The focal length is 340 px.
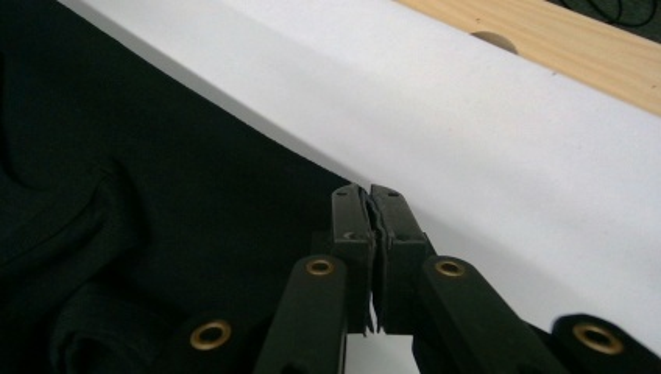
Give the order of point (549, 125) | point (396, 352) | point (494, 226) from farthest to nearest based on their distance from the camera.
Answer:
point (549, 125) > point (494, 226) > point (396, 352)

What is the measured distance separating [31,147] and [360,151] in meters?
0.201

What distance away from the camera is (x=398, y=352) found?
0.177 m

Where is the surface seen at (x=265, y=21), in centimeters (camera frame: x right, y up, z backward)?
(-5.3, 13.6, -27.6)

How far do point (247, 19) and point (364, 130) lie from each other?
0.469ft

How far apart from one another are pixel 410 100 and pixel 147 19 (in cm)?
23.0

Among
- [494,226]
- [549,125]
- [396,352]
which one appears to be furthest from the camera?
[549,125]

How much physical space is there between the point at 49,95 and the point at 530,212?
12.19 inches

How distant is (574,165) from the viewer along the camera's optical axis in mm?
214

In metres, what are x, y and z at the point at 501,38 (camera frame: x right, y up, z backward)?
(0.146, 0.127, -0.287)

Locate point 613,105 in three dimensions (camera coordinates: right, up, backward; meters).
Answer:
(0.194, 0.056, -0.230)

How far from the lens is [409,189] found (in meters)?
0.213

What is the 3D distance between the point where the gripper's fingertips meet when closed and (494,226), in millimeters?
127

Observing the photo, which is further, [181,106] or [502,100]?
[502,100]

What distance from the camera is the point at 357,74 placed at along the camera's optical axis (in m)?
0.251

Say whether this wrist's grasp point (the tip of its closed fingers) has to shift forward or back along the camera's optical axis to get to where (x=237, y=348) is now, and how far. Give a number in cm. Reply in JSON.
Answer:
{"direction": "back", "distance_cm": 5.8}

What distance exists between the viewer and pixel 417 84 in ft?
0.801

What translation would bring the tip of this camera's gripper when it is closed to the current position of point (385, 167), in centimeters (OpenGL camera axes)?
(2.7, 1.9, -10.7)

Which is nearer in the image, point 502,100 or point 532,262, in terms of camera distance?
point 532,262

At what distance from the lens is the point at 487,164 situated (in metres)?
0.217

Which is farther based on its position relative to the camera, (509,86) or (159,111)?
(509,86)

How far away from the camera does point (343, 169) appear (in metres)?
0.220

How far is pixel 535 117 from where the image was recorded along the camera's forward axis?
0.751 ft

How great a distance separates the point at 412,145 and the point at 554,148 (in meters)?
0.092

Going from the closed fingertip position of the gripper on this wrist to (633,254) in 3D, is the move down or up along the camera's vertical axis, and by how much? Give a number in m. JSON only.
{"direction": "down", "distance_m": 0.032}

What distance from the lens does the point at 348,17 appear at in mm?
274

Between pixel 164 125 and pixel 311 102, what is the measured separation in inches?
3.84
